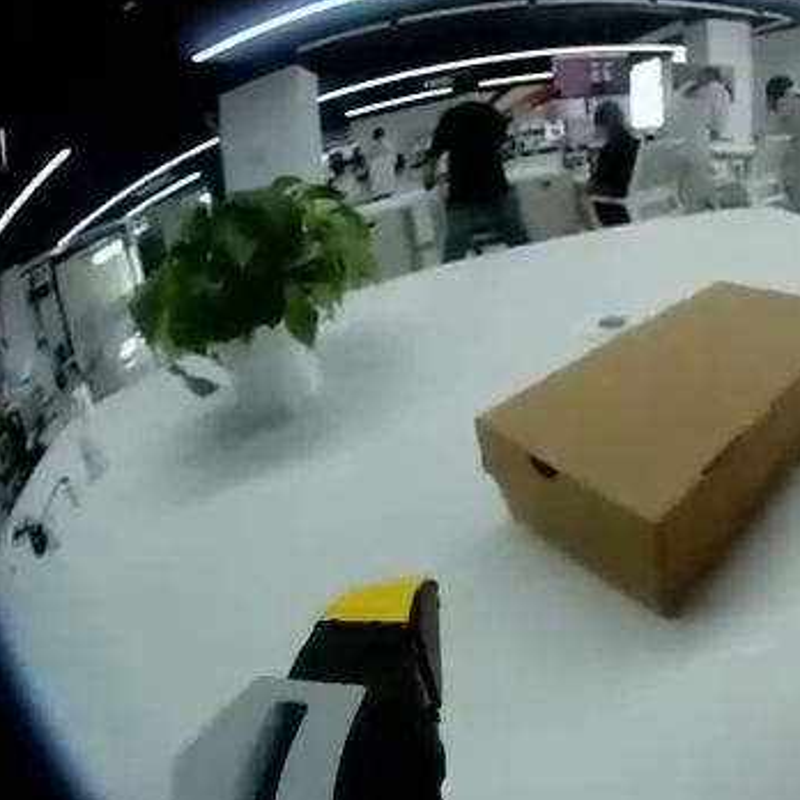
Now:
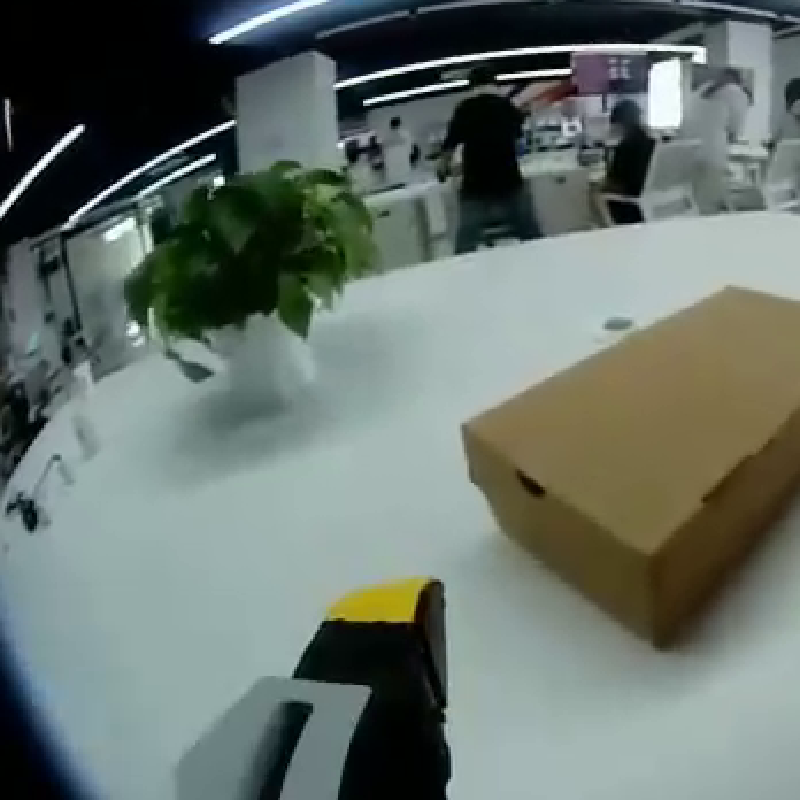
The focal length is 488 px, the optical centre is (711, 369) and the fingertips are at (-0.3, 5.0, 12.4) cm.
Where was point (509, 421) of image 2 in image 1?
[517, 414]
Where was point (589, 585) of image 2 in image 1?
[596, 561]
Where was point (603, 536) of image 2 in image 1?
[610, 508]
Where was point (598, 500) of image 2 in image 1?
[605, 477]
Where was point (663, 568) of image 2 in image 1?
[666, 541]
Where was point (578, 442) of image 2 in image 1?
[583, 429]
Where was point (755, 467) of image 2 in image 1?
[745, 449]
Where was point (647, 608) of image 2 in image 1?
[654, 575]
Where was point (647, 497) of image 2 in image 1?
[649, 474]
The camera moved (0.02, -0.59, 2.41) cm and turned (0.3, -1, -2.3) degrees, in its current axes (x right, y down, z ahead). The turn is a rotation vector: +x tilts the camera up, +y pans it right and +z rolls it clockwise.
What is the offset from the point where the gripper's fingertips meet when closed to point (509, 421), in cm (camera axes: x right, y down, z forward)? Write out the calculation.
Same point in image 1: (517, 414)
Lens distortion: too large to triangulate
Estimated depth ≈ 27.1 cm
Right of the camera ≈ -12.0 cm
Down from the camera ≈ 3.1 cm
From the fingertips = (right, down, depth) − fingertips = (-12.0, 3.1, 27.1) − (-0.3, 5.0, 12.4) = (-11.7, -1.9, 14.7) cm
Between the fingers? no
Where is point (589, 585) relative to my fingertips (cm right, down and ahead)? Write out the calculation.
Same point in image 1: (596, 561)
Lens distortion: too large to triangulate
Estimated depth ≈ 24.9 cm
Right of the camera ≈ -6.9 cm
Down from the camera ≈ 12.1 cm
From the fingertips = (right, down, depth) − fingertips = (-6.9, 12.1, 24.9) − (-0.3, 5.0, 12.4) = (-6.6, 7.1, 12.5) cm
Between the fingers? no
